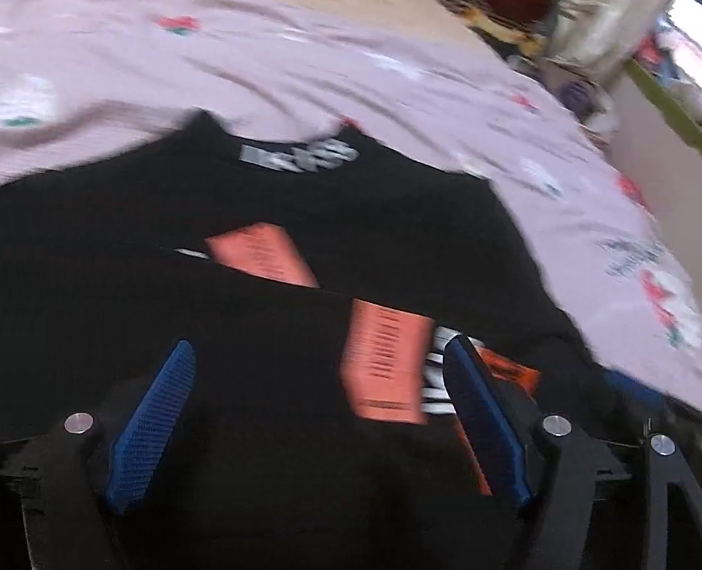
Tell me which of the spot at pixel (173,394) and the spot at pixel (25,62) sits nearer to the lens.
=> The spot at pixel (173,394)
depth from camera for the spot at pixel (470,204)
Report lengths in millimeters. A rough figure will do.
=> 346 mm
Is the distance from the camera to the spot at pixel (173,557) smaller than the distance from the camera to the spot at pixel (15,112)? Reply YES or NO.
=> YES
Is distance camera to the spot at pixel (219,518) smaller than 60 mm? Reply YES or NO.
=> NO
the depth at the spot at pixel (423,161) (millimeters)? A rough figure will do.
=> 378 mm
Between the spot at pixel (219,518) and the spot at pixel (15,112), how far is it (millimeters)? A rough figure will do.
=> 295 mm
